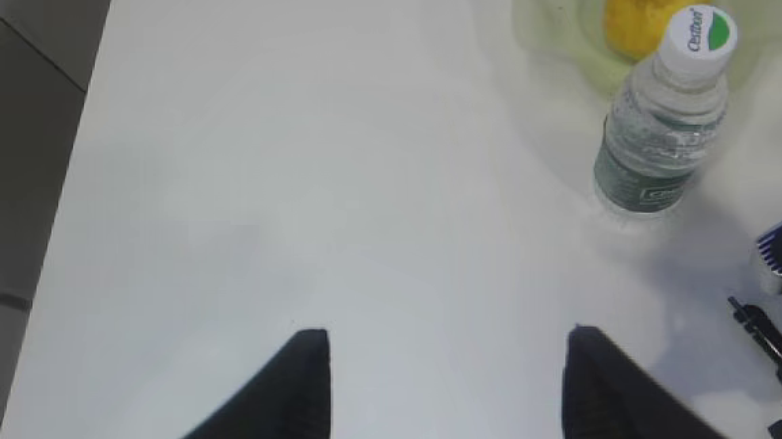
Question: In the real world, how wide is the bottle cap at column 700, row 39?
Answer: It's about 2.9cm across.

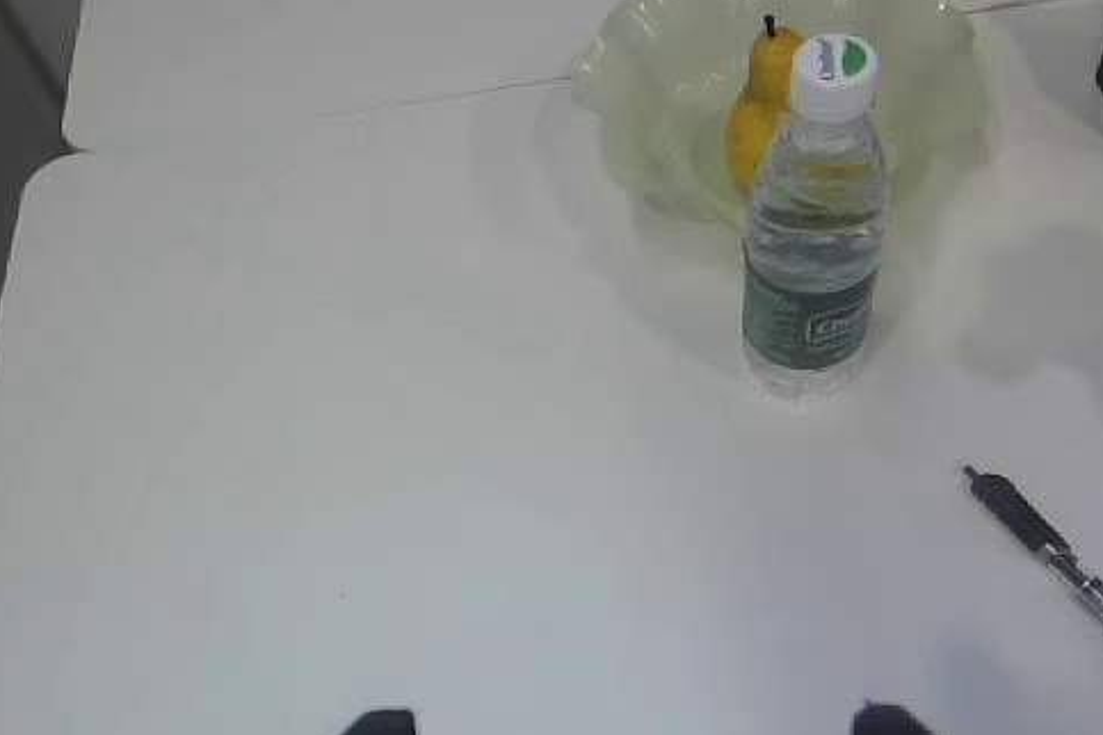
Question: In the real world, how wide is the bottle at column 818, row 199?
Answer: It's about 5.5cm across.

